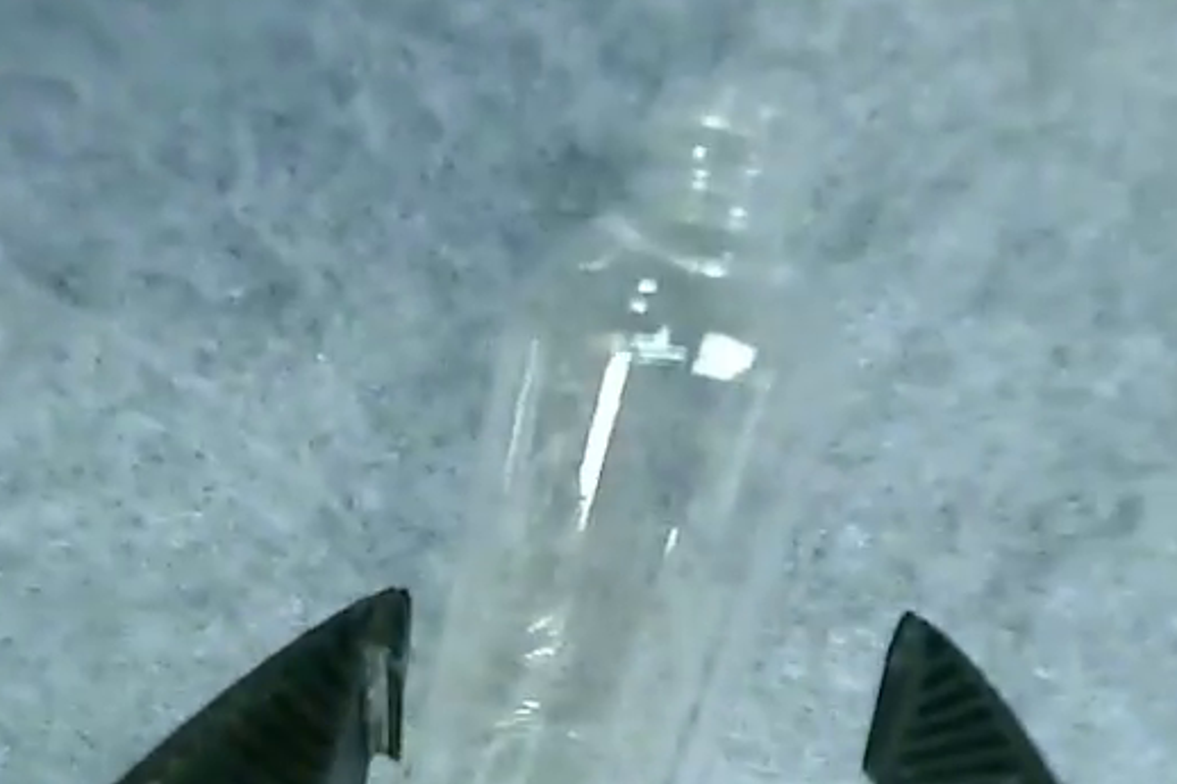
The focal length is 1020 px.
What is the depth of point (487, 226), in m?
0.14
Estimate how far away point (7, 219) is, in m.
0.14
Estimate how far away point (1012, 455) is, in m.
0.15
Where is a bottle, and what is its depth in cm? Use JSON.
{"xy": [648, 432], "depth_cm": 15.2}
